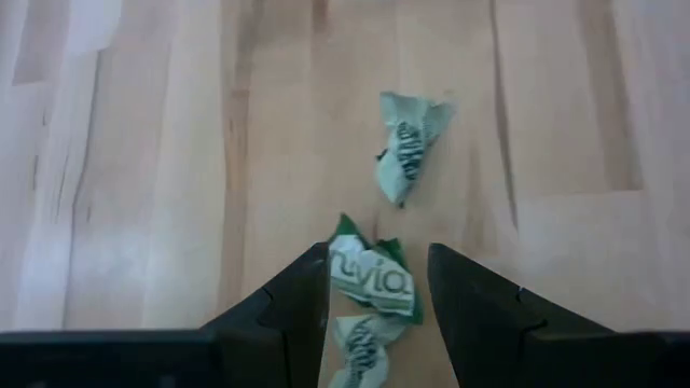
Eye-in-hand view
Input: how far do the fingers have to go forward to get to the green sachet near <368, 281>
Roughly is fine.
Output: 3 cm.
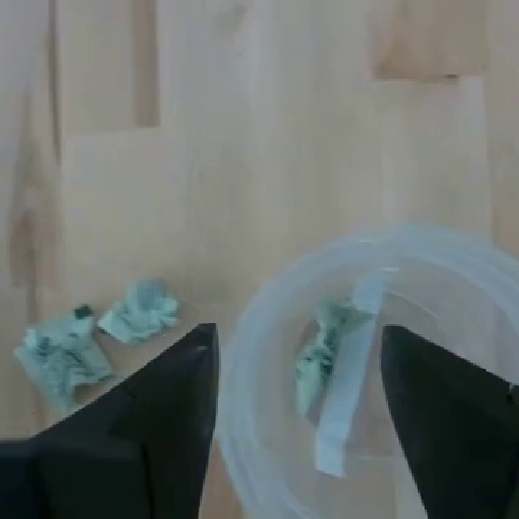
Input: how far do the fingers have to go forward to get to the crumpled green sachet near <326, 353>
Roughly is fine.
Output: 7 cm.
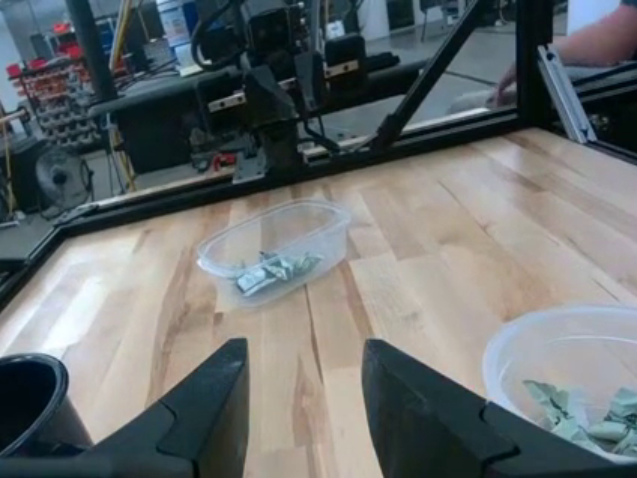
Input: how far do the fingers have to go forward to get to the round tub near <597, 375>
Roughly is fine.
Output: 14 cm.
